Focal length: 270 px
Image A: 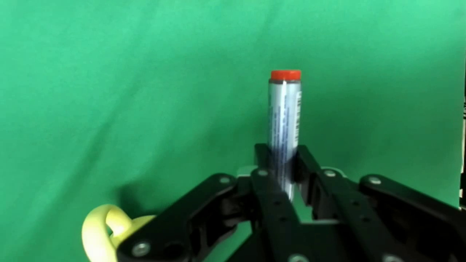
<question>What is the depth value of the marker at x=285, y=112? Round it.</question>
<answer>15cm</answer>
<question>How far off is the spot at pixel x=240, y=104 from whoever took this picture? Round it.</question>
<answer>25cm</answer>
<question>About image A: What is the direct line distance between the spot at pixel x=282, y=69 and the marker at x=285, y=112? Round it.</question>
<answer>11cm</answer>
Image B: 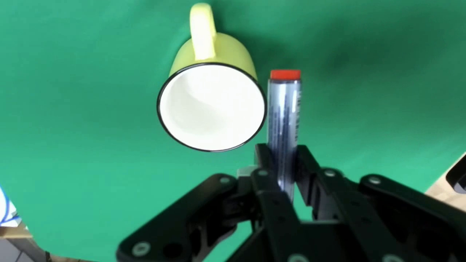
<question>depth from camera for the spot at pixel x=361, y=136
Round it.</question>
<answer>37cm</answer>
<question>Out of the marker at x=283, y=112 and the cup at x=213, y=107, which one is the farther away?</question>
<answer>The cup</answer>
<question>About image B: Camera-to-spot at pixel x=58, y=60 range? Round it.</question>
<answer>29cm</answer>
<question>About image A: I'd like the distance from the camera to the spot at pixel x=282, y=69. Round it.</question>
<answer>25cm</answer>
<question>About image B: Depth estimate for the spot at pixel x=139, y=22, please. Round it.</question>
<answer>26cm</answer>
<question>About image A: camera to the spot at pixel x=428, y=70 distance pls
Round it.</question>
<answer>29cm</answer>
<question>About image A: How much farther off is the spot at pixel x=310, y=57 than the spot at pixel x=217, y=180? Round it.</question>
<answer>13cm</answer>
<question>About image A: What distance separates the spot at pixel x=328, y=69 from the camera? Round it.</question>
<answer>26cm</answer>
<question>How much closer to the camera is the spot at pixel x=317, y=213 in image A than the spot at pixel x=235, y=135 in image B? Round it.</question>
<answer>12cm</answer>
